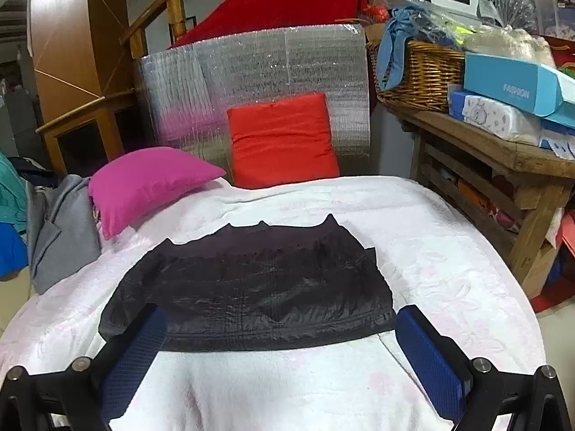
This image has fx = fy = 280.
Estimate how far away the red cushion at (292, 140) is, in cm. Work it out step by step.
Physical size ≈ 40.9 cm
Opposite edges: (230, 150), (331, 134)
Size in the image = √((331 - 230)² + (150 - 134)²) = 102 px
Depth = focal length · physical size / size in the image = 280 · 40.9 / 102 = 112.3 cm
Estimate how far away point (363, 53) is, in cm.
93.6
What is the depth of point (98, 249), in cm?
73.5
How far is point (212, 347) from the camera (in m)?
0.404
